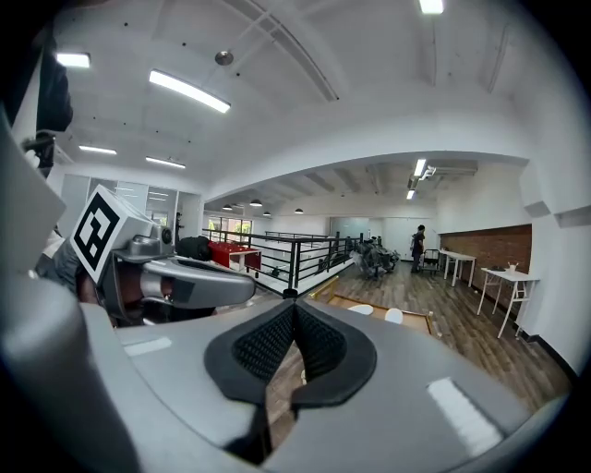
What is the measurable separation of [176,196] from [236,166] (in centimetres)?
271.7

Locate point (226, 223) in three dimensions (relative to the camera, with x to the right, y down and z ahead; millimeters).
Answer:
(-2855, -334, 5458)

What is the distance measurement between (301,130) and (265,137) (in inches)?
41.76

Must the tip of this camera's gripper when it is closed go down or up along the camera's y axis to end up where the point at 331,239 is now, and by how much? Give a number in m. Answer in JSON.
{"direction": "down", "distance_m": 0.168}

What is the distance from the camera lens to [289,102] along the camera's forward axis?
6.968 ft

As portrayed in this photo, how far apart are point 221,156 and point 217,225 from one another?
2800 mm

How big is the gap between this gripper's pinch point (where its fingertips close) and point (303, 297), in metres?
2.450

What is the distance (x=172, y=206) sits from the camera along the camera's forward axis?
4017mm

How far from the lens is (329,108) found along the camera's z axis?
1.884 m

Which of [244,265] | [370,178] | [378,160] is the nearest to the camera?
[378,160]

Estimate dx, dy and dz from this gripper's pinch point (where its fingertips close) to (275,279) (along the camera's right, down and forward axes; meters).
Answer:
(-0.385, 0.913, 2.576)

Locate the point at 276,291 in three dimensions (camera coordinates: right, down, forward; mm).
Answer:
(-325, 1048, 2293)

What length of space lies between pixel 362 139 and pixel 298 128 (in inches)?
50.34

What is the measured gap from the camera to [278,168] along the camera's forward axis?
2519 mm

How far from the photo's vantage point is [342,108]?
1.747m

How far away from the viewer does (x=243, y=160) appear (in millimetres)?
3370

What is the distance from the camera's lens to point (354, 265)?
485.1 centimetres

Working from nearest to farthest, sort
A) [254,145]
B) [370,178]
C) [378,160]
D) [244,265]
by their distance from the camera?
[378,160]
[244,265]
[254,145]
[370,178]

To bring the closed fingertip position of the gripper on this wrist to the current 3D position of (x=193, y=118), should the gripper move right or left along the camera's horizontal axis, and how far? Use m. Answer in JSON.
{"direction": "left", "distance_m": 2.465}

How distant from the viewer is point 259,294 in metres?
2.234

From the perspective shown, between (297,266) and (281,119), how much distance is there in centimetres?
306.4

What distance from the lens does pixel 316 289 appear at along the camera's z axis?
263.2 cm

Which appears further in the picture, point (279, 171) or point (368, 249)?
point (368, 249)

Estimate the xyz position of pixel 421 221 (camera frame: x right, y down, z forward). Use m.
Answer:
(5.310, -0.414, 4.678)

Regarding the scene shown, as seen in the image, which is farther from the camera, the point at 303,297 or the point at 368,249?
the point at 368,249

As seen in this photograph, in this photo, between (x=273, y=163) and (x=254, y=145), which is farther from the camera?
(x=254, y=145)

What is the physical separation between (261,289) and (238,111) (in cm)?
374.3
